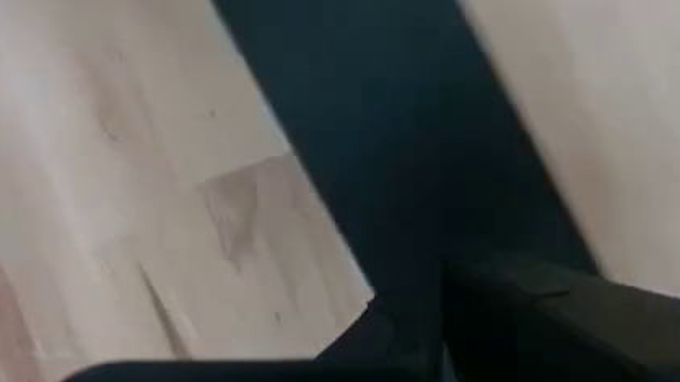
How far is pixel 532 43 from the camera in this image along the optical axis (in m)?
0.162

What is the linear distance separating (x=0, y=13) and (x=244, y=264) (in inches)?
4.76

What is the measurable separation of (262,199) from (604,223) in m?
0.114

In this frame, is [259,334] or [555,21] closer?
[555,21]

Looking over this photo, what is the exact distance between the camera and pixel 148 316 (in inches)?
7.77

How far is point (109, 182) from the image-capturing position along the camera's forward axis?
0.192 meters

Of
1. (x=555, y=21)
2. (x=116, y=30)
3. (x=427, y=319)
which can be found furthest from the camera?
(x=116, y=30)

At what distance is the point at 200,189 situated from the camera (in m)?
0.187

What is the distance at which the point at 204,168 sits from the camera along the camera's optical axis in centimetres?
18.6

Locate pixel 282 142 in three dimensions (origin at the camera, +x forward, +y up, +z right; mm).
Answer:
(180, 17, -19)

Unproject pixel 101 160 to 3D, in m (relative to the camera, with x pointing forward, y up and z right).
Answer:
(0.192, 0.011, -0.082)

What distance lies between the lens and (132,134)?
18.8cm

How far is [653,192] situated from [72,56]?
0.200 metres

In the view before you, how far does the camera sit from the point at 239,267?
0.620 feet

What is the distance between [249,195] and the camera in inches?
7.27

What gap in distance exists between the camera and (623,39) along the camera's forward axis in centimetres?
15.7

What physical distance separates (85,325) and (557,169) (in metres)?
0.175

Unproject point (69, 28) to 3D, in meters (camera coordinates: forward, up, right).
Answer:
(0.187, 0.056, -0.092)

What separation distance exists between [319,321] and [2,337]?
0.119 meters

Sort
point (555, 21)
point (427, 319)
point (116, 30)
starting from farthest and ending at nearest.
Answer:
point (116, 30) → point (555, 21) → point (427, 319)

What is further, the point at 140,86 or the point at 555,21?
the point at 140,86

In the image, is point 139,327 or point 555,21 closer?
point 555,21

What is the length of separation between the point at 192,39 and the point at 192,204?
56 mm
